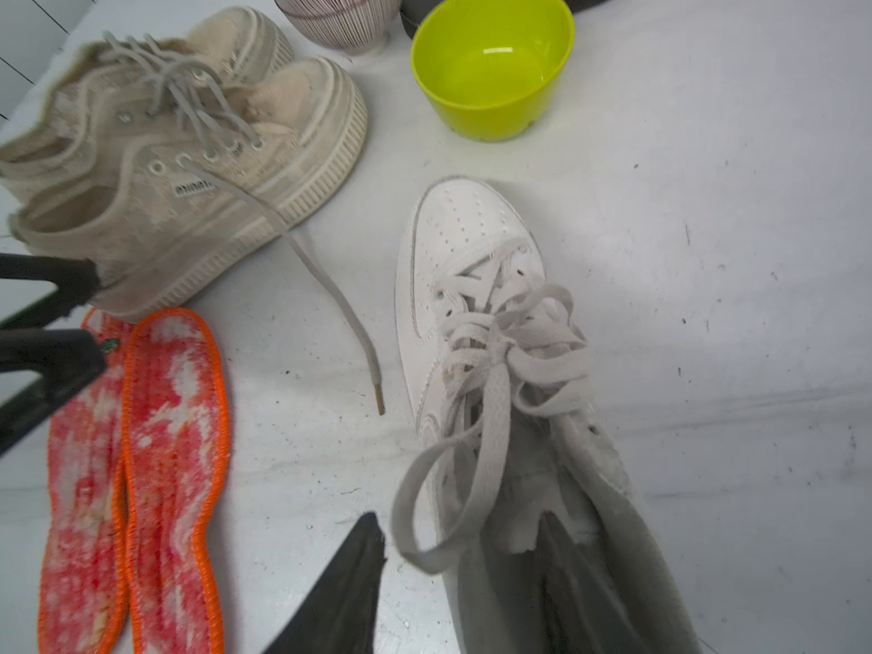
Q: What's the planar correction from the current tool axis to the shoe at [236, 40], in cm? Positive means left and up.
A: [19.7, 14.6]
Q: What's the distance from the claw tips to the orange-edged red insole at [177, 421], in cm?
A: 25.1
Q: distance camera the shoe at [236, 40]
(in cm)
A: 32.8
